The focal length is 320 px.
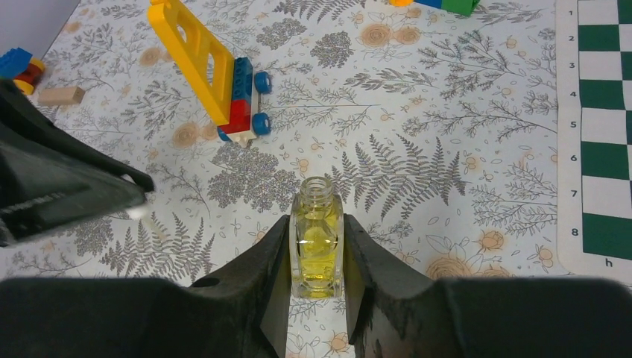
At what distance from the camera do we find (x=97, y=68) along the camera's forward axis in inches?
21.11

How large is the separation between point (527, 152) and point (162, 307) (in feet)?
1.223

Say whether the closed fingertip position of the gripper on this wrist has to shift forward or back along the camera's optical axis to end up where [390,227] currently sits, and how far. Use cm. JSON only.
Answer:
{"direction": "forward", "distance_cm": 18.0}

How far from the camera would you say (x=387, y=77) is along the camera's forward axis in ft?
1.299

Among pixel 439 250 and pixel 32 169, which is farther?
pixel 439 250

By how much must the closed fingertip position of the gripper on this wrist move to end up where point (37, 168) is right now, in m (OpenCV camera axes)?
(-0.179, -0.028, 0.054)

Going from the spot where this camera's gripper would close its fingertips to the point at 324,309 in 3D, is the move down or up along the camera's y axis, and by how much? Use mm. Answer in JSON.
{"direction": "down", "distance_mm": 107}

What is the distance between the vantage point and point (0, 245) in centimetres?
20.4

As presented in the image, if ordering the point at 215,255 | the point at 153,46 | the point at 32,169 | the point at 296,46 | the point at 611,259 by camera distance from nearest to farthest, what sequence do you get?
the point at 32,169, the point at 611,259, the point at 215,255, the point at 296,46, the point at 153,46

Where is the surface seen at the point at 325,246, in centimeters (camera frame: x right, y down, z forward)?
(0.2, 2.5, 12.4)

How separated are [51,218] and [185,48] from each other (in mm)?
176

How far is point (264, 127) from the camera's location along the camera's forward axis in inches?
15.28

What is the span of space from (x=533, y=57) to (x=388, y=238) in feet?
0.869

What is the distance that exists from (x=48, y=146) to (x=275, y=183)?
210 mm

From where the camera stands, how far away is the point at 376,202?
0.342 metres

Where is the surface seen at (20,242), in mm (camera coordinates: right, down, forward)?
(-192, 38, 205)

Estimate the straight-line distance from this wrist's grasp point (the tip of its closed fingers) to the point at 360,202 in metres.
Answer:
0.202

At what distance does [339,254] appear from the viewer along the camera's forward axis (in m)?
0.123

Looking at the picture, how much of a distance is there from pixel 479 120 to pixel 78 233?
1.691 feet

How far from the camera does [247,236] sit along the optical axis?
14.27 inches

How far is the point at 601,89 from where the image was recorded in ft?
1.078

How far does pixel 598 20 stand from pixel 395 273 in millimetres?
452

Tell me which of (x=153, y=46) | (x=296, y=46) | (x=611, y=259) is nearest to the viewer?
(x=611, y=259)

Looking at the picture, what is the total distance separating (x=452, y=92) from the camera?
368 millimetres

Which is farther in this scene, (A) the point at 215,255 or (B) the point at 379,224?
(A) the point at 215,255

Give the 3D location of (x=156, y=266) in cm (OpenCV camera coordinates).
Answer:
(-19.1, 9.9, 37.6)
